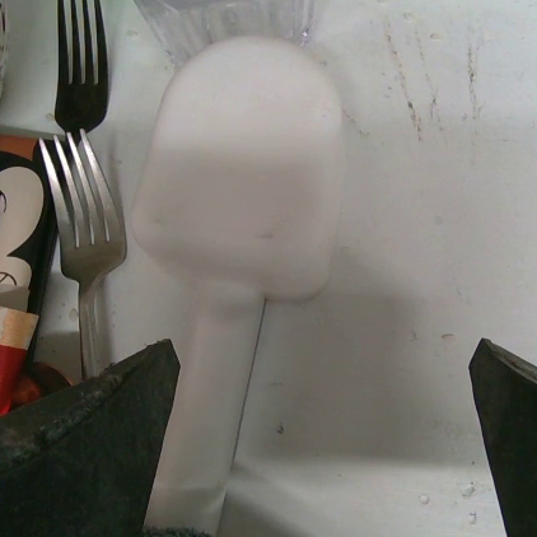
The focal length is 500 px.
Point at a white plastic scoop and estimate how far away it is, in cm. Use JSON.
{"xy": [237, 202], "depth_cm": 15.3}
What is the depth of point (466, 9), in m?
0.208
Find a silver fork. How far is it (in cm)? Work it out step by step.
Position in the image: (90, 222)
Edges: (62, 257), (124, 246)
Apparent size = sqrt((124 - 62)^2 + (257 - 246)^2) = 63 px
Actual size ≈ 2.5 cm
Distance from the camera = focal length * actual size / apparent size = 500 * 2.5 / 63 = 19.8 cm
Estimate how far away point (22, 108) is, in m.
0.215
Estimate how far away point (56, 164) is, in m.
0.199
